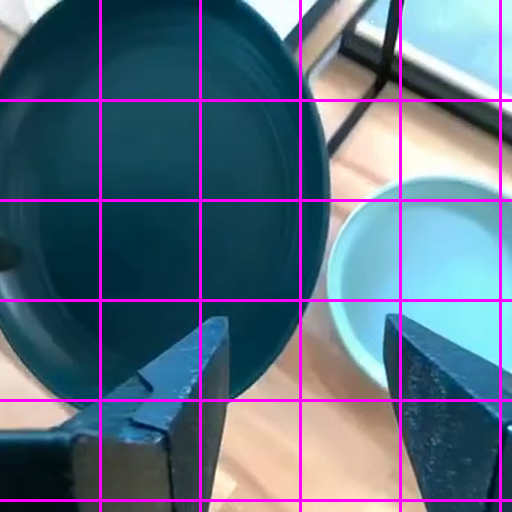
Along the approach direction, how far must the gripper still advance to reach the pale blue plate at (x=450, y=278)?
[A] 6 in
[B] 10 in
B

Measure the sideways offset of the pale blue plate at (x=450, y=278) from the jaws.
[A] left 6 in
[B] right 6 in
B

